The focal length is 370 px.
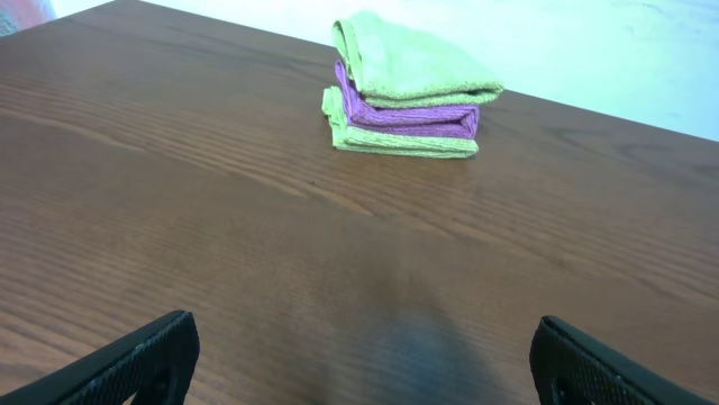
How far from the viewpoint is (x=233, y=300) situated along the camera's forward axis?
9.78 inches

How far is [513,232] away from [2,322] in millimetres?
379

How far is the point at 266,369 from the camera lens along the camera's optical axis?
219 mm

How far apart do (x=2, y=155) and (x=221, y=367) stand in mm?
284

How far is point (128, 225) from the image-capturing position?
28.1cm

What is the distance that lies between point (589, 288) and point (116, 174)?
0.416 metres

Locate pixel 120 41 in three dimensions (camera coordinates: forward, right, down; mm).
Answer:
(503, -336, -225)

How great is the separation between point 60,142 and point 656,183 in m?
0.646

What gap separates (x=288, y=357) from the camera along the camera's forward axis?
0.227m

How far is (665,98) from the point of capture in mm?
546

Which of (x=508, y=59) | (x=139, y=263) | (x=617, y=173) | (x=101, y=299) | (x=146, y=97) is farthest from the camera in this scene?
(x=508, y=59)

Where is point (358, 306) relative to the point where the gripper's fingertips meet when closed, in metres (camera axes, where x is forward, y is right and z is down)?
(0.164, -0.001, 0.040)

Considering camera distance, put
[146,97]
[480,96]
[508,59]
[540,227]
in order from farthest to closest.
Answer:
[508,59], [146,97], [480,96], [540,227]

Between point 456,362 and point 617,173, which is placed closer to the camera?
point 456,362

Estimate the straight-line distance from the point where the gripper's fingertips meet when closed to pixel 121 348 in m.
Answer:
0.052

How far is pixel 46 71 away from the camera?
420 millimetres

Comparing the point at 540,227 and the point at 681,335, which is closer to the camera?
the point at 681,335

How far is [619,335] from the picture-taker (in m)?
0.272

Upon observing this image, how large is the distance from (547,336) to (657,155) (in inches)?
21.40

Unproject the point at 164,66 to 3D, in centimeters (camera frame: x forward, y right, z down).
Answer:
(46.9, -25.6, -17.6)

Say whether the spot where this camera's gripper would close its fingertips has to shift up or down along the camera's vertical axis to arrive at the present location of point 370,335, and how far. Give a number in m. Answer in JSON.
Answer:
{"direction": "down", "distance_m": 0.055}

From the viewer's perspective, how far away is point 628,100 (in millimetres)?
559

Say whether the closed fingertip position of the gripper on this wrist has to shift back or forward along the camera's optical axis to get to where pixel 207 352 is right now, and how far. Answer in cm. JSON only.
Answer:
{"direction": "forward", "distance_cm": 12.6}

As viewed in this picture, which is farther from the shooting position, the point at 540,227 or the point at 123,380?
the point at 540,227

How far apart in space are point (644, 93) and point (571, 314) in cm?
45.5

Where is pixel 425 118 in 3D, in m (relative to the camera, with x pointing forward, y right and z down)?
(0.372, 0.064, -0.086)

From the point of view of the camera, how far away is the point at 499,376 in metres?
0.237
